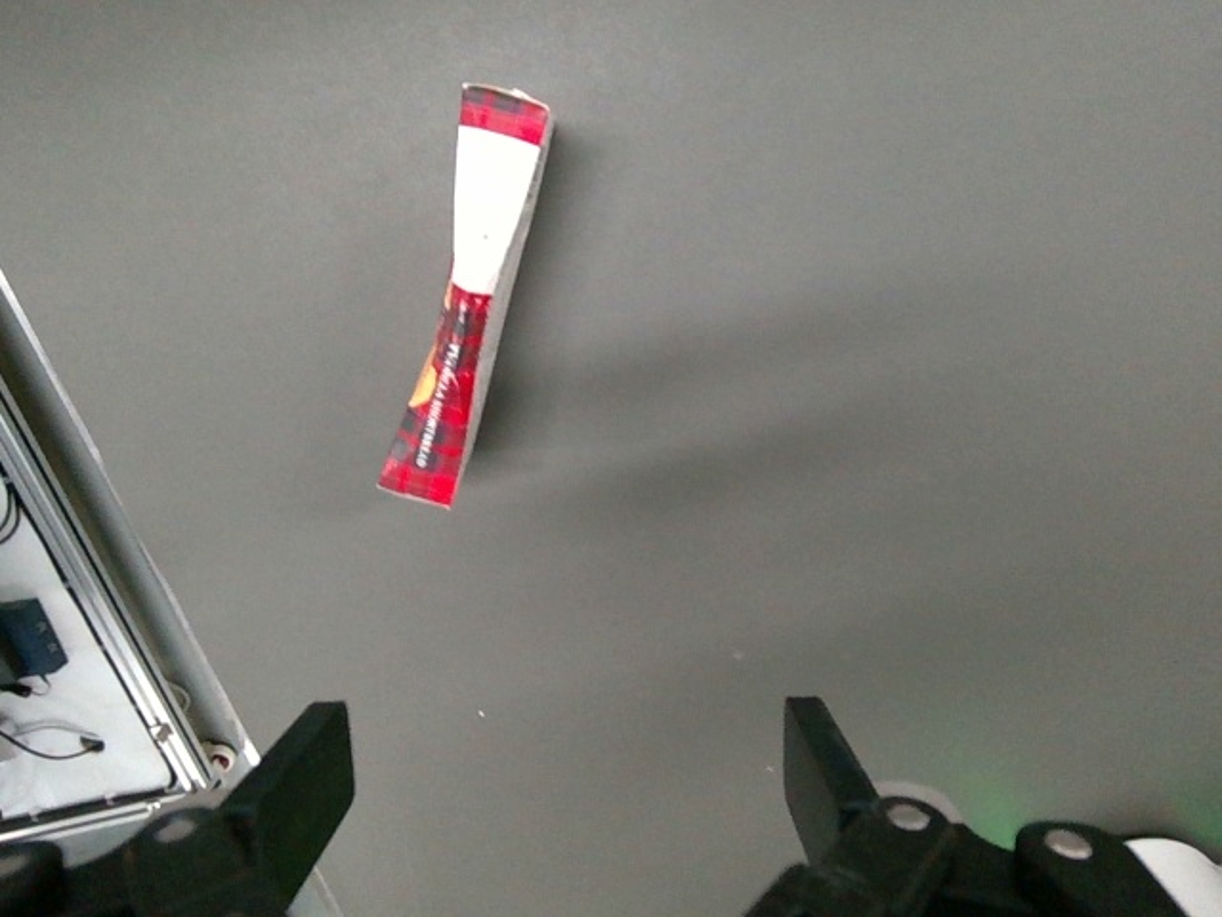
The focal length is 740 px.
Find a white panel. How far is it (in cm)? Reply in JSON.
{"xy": [491, 201], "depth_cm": 35.3}
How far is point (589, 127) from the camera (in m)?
0.441
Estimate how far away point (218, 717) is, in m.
0.579
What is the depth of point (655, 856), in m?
0.636
